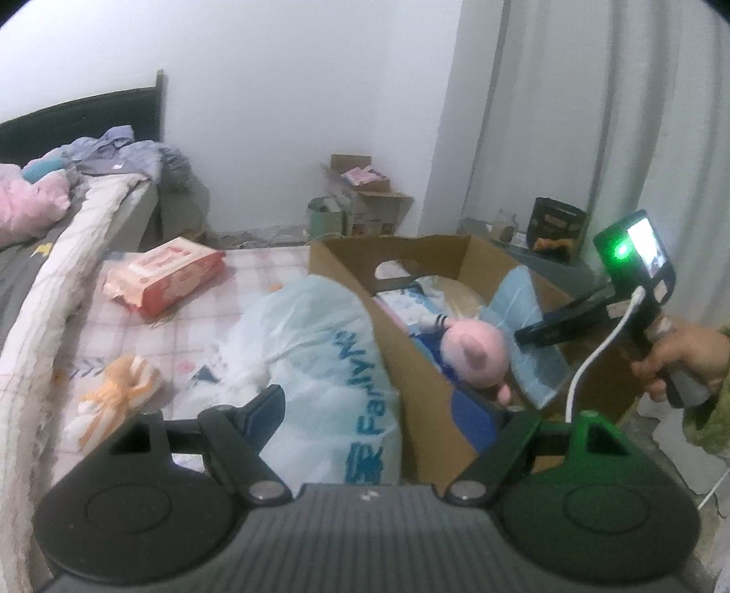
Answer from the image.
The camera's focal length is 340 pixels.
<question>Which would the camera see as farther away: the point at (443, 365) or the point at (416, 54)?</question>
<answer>The point at (416, 54) is further away.</answer>
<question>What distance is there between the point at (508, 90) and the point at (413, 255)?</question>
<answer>Estimated: 149.2 centimeters.</answer>
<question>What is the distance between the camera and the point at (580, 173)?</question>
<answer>Roughly 116.5 centimeters from the viewpoint.</answer>
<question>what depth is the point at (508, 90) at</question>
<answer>It's about 134.7 centimeters away.</answer>
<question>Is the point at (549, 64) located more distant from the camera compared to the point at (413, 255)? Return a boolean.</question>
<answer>true</answer>
